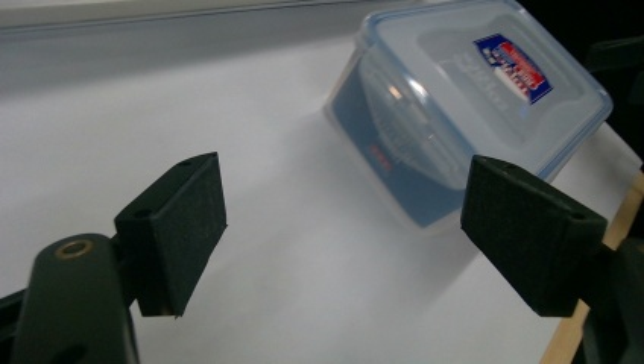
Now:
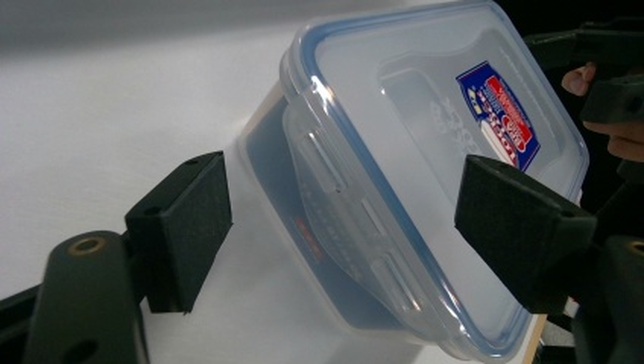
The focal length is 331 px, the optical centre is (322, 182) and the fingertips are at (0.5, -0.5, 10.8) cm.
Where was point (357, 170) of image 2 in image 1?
[407, 86]
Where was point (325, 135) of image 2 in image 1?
[386, 70]
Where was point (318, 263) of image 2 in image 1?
[388, 175]
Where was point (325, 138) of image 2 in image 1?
[386, 72]
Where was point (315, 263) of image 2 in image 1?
[386, 176]
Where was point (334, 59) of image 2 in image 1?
[387, 32]
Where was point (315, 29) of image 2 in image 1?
[373, 16]
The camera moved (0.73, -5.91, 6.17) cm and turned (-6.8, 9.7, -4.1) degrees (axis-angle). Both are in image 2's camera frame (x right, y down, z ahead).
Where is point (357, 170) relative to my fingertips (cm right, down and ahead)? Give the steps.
In image 1: (407, 86)
Lens distortion: small
Corrected for the turn = (407, 86) rotated by (6.8, -9.7, 4.1) degrees = (360, 50)
Parallax in y = 50 - 170 = -120 px
Pixels from centre = 50 - 182 = -132 px
Depth = (focal length · move down - pixels from centre · move ahead) / parallax = (331 · (-5.91) - (-132) · 6.17) / (-120) = (-1956.21 - (-814.44)) / (-120) = -1141.77 / (-120) = 9.5 cm
Right of the camera = (x - centre x) · depth / focal length = (357 - 322) · 9.5 / 331 = 1.0 cm
Down from the camera = (y - centre y) · depth / focal length = (170 - 182) · 9.5 / 331 = -0.3 cm
Offset = (right, down, depth) - fingertips = (1.0, -0.3, 9.5) - (0.5, -0.5, 10.8) = (0.5, 0.2, -1.3) cm
Between the fingers? yes
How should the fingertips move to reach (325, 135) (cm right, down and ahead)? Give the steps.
In image 1: (386, 70)
Lens distortion: small
Corrected for the turn = (386, 70) rotated by (6.8, -9.7, 4.1) degrees = (340, 30)
Parallax in y = 30 - 135 = -105 px
Pixels from centre = 30 - 182 = -152 px
Depth = (focal length · move down - pixels from centre · move ahead) / parallax = (331 · (-5.91) - (-152) · 6.17) / (-105) = (-1956.21 - (-937.84)) / (-105) = -1018.37 / (-105) = 9.7 cm
Right of the camera = (x - centre x) · depth / focal length = (325 - 322) · 9.7 / 331 = 0.1 cm
Down from the camera = (y - centre y) · depth / focal length = (135 - 182) · 9.7 / 331 = -1.4 cm
Offset = (right, down, depth) - fingertips = (0.1, -1.4, 9.7) - (0.5, -0.5, 10.8) = (-0.4, -0.9, -1.1) cm
Between the fingers? maybe
